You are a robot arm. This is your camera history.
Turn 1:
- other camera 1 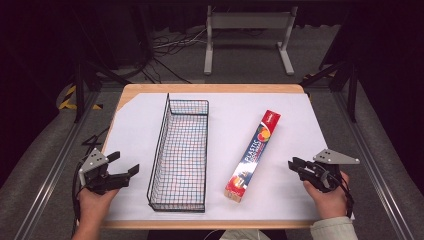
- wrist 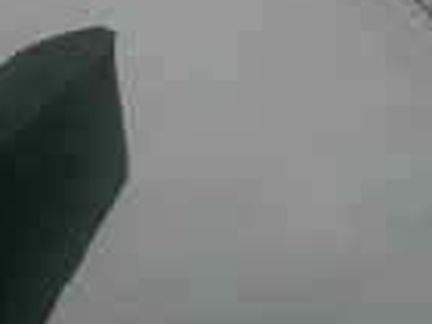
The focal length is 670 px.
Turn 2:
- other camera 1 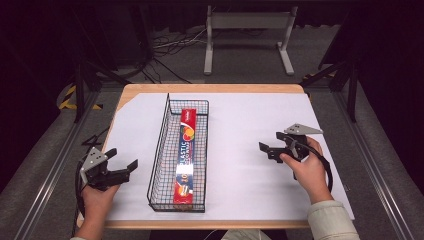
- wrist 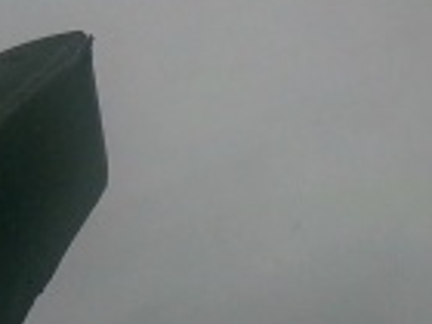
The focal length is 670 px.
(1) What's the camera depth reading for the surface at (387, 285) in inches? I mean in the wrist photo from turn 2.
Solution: 6.0 inches from the camera.
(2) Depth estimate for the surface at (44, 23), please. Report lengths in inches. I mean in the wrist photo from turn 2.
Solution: Roughly 8.5 inches.
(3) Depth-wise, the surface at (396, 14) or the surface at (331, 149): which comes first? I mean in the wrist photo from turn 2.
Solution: The surface at (331, 149) is closer.
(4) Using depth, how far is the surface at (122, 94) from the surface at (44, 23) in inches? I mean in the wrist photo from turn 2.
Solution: approx 1.6 inches
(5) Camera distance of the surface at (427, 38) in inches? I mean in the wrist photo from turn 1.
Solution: Somewhere near 8.4 inches.
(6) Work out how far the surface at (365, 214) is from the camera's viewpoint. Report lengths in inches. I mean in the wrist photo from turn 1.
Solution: About 7.0 inches.
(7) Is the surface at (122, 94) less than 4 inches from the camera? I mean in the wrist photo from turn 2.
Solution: no
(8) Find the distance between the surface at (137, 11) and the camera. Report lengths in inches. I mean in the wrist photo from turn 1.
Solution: 9.0 inches.
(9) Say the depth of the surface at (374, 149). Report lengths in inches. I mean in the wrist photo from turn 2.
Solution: Roughly 6.9 inches from the viewpoint.
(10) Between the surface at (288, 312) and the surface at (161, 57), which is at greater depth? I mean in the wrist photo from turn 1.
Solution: The surface at (161, 57) is further away.
